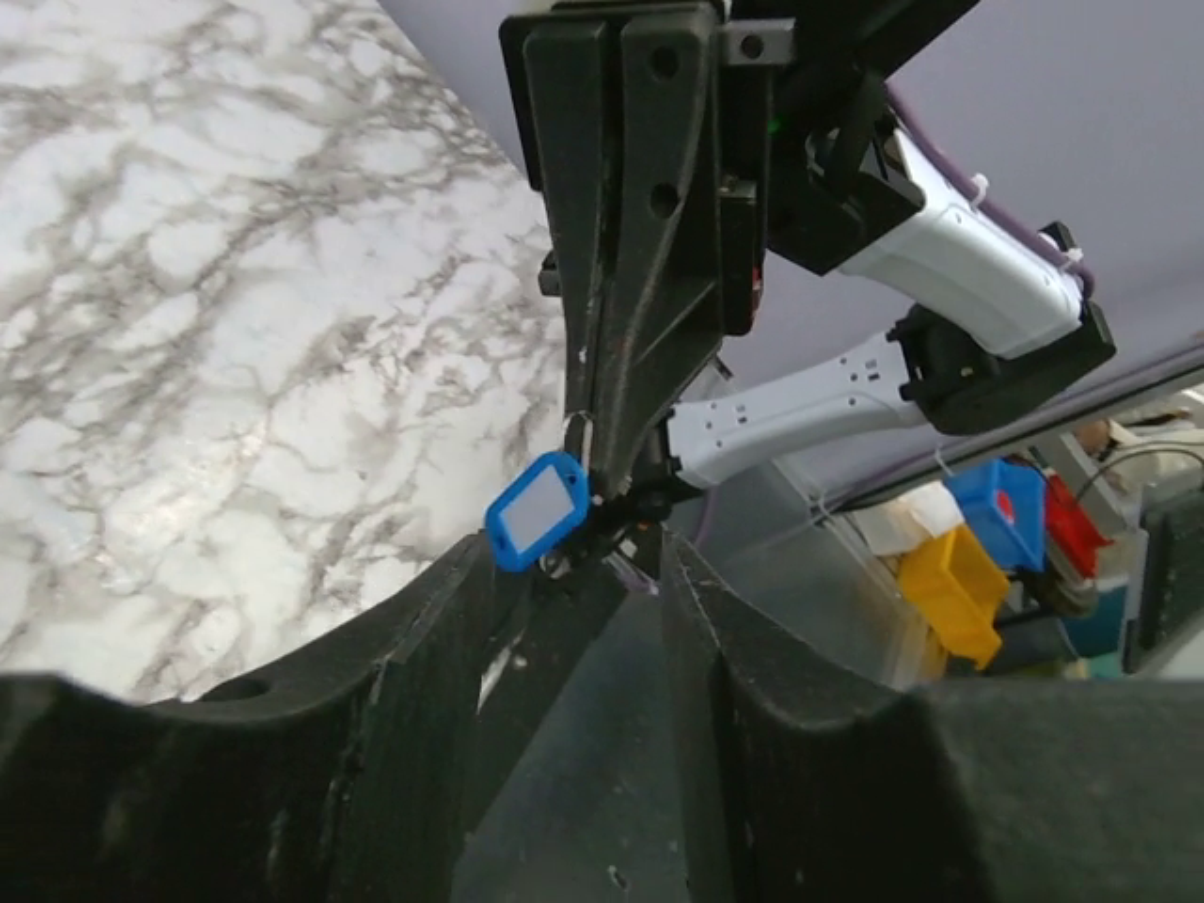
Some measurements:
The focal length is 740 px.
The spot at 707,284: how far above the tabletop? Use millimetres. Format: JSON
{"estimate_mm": 432}
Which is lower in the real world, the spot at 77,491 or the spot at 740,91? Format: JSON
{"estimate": "spot at 77,491"}
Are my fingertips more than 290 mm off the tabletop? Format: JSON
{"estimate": true}
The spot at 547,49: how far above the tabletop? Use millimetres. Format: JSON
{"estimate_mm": 452}
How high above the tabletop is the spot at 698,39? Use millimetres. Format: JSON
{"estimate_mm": 481}
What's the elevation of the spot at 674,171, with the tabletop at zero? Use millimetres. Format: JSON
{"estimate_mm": 459}
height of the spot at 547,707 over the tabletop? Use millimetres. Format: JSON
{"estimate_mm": 0}
